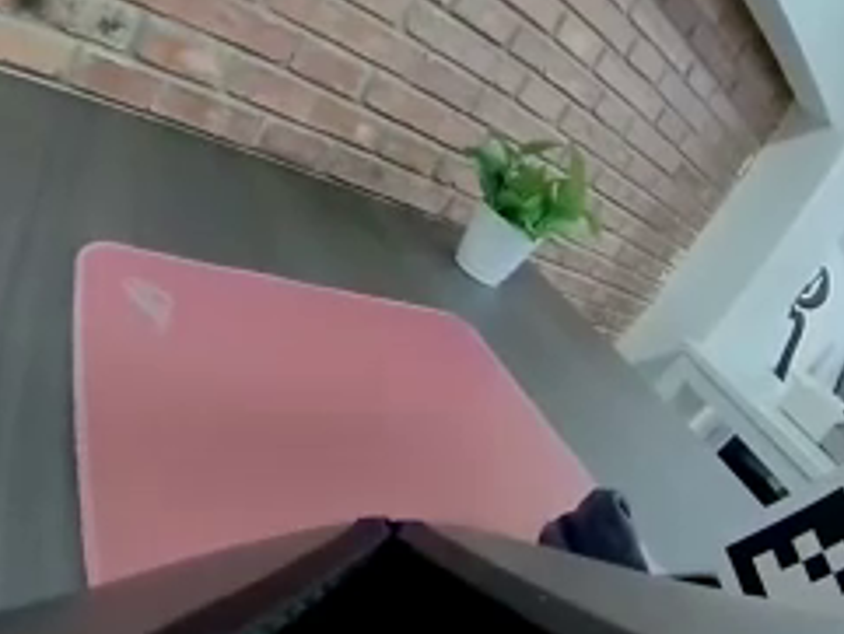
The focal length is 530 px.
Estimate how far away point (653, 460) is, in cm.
54.0
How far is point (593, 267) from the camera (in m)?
1.197
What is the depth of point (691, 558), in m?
0.406
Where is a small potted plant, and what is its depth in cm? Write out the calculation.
Location: (534, 183)
Edges: (478, 208), (593, 221)
Size in the image = √((593 - 478)² + (221 - 208)²) = 116 px
Real size ≈ 16.5 cm
Distance = focal length · real size / size in the image = 530 · 16.5 / 116 = 75.4 cm
